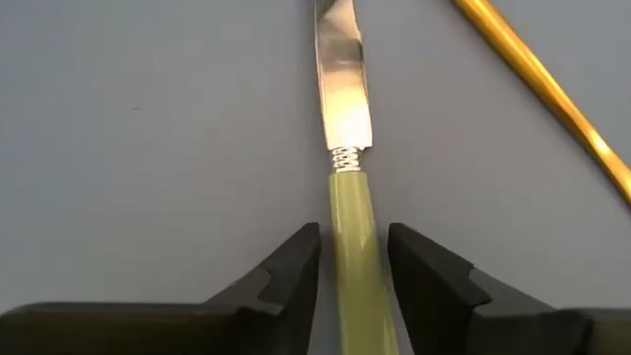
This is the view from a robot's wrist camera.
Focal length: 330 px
the spot at (159, 93)/the spot at (103, 338) closer to camera = The spot at (103, 338)
the spot at (31, 64) distance from viewpoint = 12.0 centimetres
the spot at (437, 24) observed depth = 12.4 centimetres
the spot at (465, 243) depth (from camera) = 10.7 centimetres
depth of the spot at (66, 260) = 10.5 centimetres
the spot at (613, 262) depth from viewpoint = 10.5 centimetres
est. distance the spot at (159, 93) to the spot at (613, 262) = 16.3 centimetres
dist the spot at (31, 64) to the spot at (437, 24) = 14.9 centimetres
